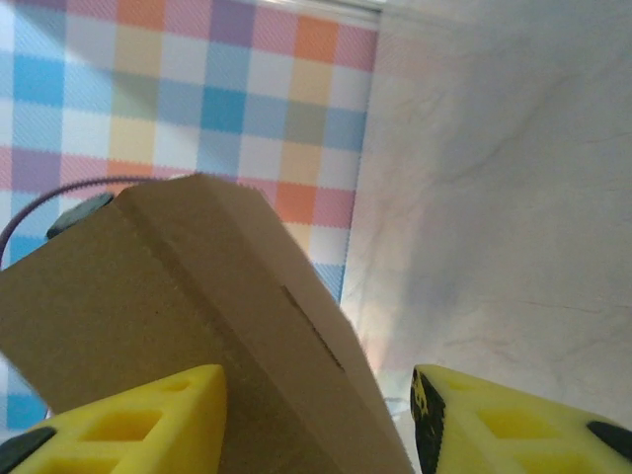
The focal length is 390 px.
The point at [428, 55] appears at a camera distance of 55 centimeters.
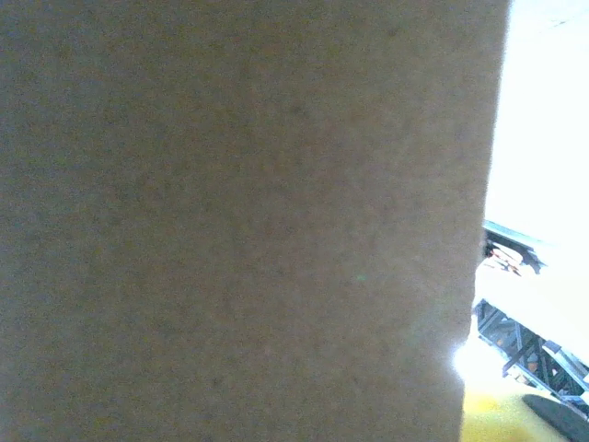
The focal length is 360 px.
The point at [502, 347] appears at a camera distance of 119 centimeters.
